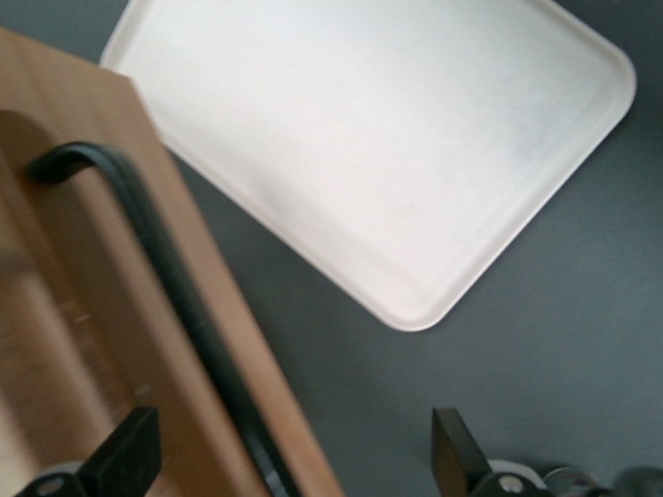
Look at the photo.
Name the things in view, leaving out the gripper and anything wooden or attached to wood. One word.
Tray
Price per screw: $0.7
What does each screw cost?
$0.7 per screw
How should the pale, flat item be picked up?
Grip it by the rim
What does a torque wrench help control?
How tightly a bolt is turned
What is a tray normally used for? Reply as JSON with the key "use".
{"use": "carrying or holding items"}
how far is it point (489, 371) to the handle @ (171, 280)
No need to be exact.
329 millimeters
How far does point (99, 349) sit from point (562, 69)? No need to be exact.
357 millimeters
